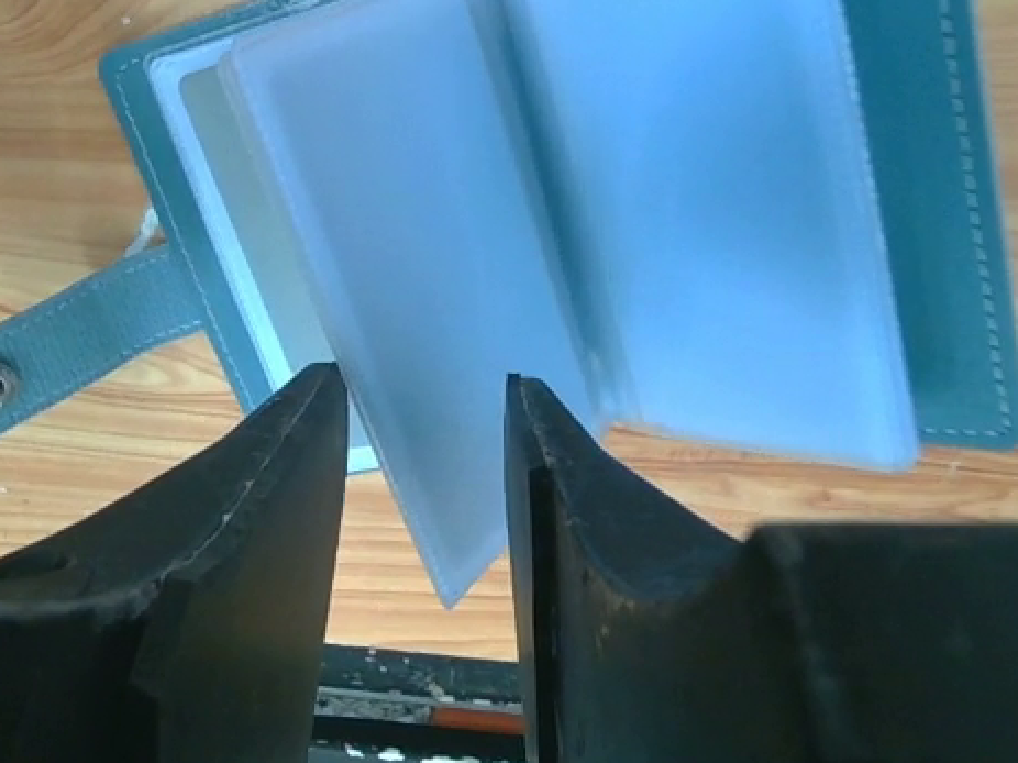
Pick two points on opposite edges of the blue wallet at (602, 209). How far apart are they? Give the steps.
True span ≈ 18.1 cm
Edges: (12, 373), (983, 104)
Apparent span = sqrt((983 - 12)^2 + (373 - 104)^2) = 1008 px
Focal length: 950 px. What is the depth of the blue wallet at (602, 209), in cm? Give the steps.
Distance = focal length * true span / apparent span = 950 * 18.1 / 1008 = 17.1 cm
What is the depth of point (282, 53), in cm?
13.3
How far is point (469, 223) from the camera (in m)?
0.15
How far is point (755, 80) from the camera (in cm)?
13.9
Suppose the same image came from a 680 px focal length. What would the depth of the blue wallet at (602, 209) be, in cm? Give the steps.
Distance = focal length * true span / apparent span = 680 * 18.1 / 1008 = 12.2 cm
